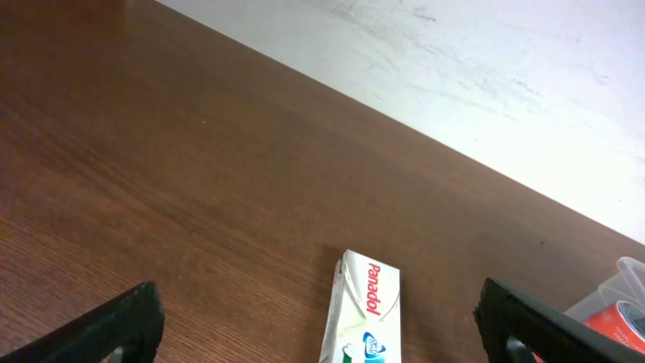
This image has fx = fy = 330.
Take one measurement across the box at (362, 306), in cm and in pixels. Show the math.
Actual size: about 5.4 cm
Edges: (330, 306), (399, 306)
Apparent size = 399 - 330 = 69 px
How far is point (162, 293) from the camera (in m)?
0.226
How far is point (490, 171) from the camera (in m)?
0.582
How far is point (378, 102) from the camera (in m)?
0.598
